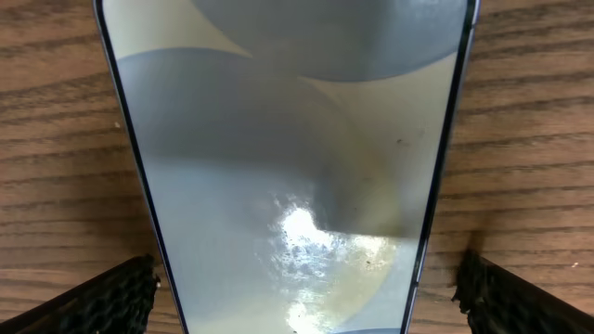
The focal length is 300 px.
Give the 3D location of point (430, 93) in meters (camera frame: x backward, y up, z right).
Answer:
(-0.068, 0.017, 0.030)

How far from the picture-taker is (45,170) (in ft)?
0.285

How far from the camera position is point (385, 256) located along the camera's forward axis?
0.288 ft

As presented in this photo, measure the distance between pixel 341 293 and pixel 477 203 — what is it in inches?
1.90

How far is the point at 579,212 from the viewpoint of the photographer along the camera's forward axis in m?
0.085

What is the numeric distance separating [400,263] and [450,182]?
0.091 feet

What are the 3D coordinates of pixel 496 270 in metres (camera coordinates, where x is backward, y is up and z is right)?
(-0.078, -0.027, 0.052)

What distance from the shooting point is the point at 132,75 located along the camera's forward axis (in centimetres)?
6.8

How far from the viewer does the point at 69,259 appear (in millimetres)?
102

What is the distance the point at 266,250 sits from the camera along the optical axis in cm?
8.7

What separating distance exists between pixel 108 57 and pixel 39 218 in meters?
0.061

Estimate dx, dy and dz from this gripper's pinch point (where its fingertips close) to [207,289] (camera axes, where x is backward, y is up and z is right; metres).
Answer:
(-0.001, -0.005, -0.028)

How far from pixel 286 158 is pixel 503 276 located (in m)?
0.063

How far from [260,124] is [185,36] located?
0.081 ft

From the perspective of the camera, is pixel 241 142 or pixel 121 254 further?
pixel 121 254

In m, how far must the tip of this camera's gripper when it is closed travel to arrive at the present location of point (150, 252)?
0.048

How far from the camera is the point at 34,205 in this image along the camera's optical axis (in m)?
0.093

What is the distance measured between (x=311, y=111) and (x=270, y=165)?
0.017 meters

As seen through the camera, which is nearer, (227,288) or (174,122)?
(174,122)

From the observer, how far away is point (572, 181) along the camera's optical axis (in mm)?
81

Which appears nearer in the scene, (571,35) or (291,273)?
(571,35)

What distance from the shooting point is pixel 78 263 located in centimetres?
10.2

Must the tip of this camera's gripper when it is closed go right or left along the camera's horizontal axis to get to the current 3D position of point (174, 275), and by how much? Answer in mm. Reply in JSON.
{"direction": "left", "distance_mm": 38}

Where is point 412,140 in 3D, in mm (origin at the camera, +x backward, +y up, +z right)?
(-73, 7, 28)
